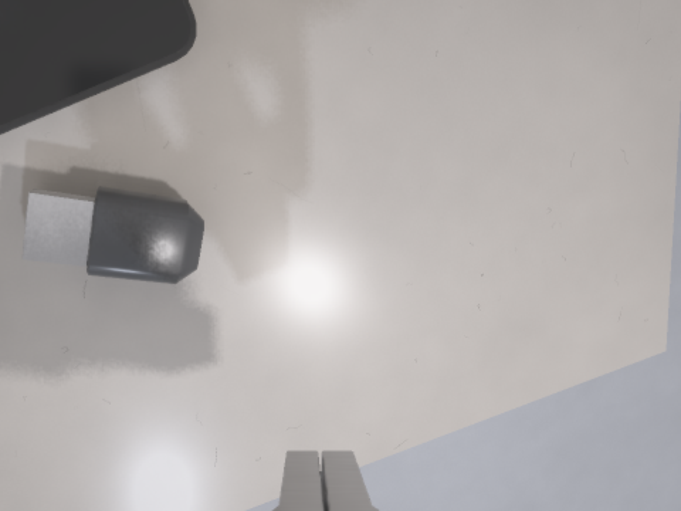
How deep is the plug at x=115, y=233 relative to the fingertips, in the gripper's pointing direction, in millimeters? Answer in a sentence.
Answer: To be level with the plug at x=115, y=233, the gripper must still advance 26 mm.
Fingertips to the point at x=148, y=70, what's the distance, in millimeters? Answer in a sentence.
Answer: Measured from the fingertips, the point at x=148, y=70 is 125 mm away.
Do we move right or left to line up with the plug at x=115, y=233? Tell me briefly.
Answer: Measured against the claw, the plug at x=115, y=233 lies left.
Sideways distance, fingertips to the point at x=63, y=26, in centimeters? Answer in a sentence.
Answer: The off-center distance of the point at x=63, y=26 from the gripper centerline is 7.0 cm to the left.
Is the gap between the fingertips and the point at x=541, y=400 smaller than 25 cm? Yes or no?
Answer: Yes.
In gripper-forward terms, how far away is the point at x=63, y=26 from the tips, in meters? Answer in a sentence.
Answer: The point at x=63, y=26 lies ahead of the gripper tips, along the gripper axis, by 0.032 m.
